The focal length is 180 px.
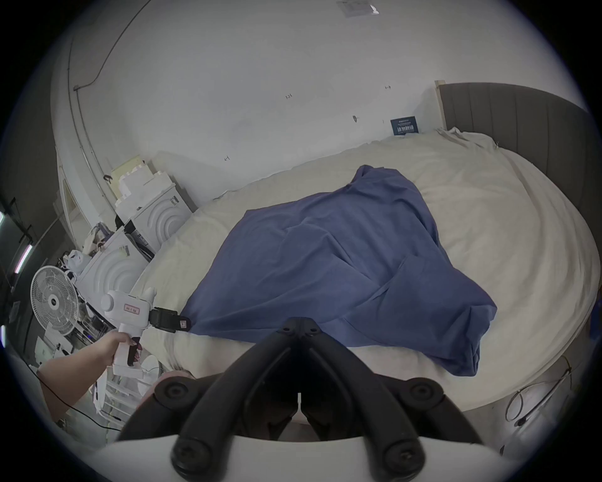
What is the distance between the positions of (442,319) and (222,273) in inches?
19.44

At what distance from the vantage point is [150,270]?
0.791 m

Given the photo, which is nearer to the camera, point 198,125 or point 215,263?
point 215,263

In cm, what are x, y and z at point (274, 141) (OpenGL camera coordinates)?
(-18.4, 68.6, -109.8)

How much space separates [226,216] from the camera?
0.835m

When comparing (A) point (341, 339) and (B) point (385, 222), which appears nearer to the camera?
(A) point (341, 339)

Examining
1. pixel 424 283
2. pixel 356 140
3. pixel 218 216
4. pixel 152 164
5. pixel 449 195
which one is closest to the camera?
pixel 424 283

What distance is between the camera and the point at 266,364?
62 millimetres

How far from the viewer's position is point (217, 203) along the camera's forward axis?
3.820 ft

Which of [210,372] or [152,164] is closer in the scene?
[210,372]

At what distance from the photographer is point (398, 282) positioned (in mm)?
236

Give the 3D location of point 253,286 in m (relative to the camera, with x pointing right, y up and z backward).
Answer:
(-0.103, -0.097, -0.371)

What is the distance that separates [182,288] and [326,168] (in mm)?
780

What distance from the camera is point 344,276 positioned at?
0.292 metres

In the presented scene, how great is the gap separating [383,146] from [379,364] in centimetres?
93.5

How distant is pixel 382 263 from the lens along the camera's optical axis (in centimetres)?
28.0

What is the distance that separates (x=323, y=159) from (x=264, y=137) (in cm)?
48.0

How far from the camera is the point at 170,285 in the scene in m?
0.548

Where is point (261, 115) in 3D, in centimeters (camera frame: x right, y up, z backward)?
(-26.8, 84.7, -98.3)

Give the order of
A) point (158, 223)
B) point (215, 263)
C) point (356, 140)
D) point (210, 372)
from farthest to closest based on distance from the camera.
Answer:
point (158, 223) → point (356, 140) → point (215, 263) → point (210, 372)

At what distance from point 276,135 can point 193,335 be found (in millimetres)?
1197

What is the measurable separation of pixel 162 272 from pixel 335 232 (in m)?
0.823

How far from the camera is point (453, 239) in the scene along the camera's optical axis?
10.06 inches
